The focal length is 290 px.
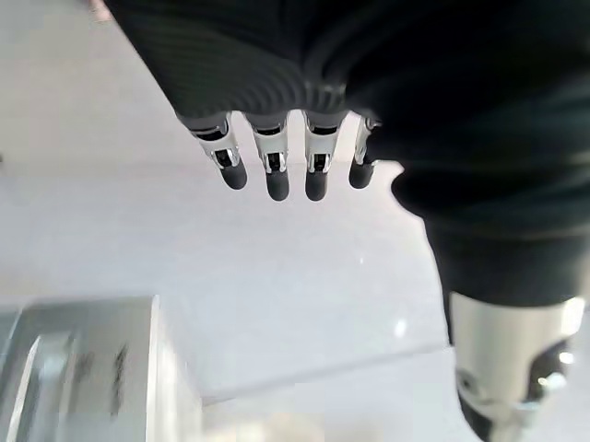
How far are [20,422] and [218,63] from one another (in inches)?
13.56

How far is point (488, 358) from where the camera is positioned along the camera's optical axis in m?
0.067

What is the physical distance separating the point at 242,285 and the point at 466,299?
85.2 cm

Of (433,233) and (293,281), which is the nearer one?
(433,233)

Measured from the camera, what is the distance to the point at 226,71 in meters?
0.067

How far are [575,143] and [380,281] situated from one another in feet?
3.387

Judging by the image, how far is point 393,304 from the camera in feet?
3.277

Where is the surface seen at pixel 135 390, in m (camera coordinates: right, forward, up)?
(-0.160, 0.280, -0.148)

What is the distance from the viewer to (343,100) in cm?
7.3

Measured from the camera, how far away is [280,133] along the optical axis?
0.140 m

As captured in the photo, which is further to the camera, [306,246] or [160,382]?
[306,246]

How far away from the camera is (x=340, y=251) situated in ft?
3.493

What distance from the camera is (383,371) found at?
855 millimetres

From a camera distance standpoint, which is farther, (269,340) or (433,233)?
(269,340)

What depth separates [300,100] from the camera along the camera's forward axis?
78mm

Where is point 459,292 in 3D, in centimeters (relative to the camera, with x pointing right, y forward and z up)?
(3.5, 6.5, -1.2)

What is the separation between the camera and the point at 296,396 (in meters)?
0.750

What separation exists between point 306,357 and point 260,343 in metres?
0.136

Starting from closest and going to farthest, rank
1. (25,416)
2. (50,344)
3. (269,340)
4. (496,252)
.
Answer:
(496,252) → (25,416) → (50,344) → (269,340)

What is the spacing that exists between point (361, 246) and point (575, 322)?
1063 millimetres

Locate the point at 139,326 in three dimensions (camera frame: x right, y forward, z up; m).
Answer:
(-0.177, 0.315, -0.097)

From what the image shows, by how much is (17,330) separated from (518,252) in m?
0.399

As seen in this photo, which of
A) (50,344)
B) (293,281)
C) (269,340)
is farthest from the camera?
(293,281)
